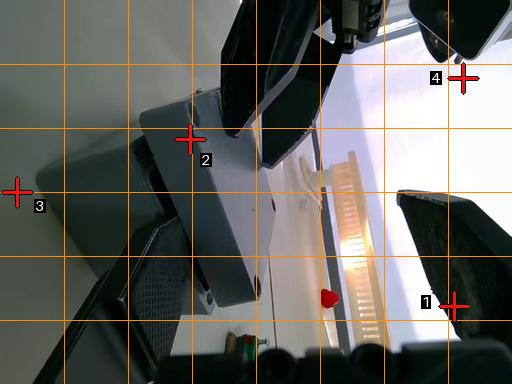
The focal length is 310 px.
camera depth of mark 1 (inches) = 3
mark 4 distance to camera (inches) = 33
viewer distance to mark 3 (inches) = 4
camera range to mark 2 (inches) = 3
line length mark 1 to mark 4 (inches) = 39
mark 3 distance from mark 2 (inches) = 2
